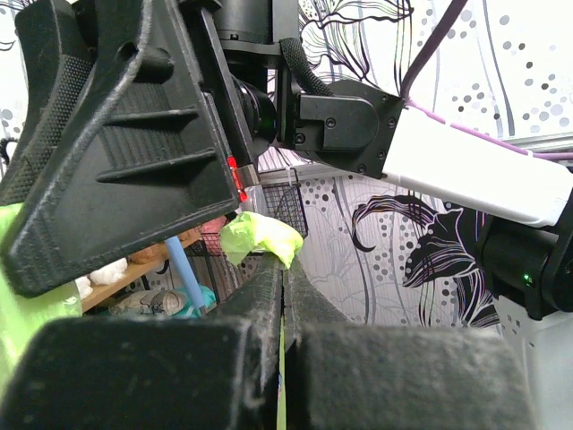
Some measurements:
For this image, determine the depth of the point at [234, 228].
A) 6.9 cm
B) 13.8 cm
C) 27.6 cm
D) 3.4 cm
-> B
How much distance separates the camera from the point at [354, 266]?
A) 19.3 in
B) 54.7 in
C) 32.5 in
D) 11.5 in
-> C
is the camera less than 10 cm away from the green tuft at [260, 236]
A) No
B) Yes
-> A
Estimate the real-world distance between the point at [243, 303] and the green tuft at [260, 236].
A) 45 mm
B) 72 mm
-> A
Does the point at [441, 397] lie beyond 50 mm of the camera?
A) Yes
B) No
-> B
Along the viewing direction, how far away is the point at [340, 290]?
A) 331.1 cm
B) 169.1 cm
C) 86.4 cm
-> C
